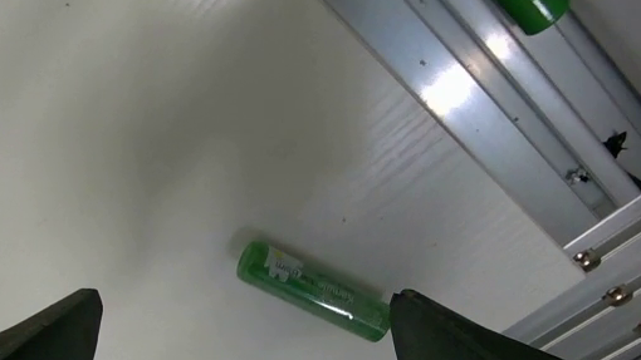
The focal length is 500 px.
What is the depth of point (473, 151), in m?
0.201
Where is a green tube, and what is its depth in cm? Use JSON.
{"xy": [357, 310], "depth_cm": 21.0}
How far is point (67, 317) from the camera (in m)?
0.121
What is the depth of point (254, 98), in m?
0.178
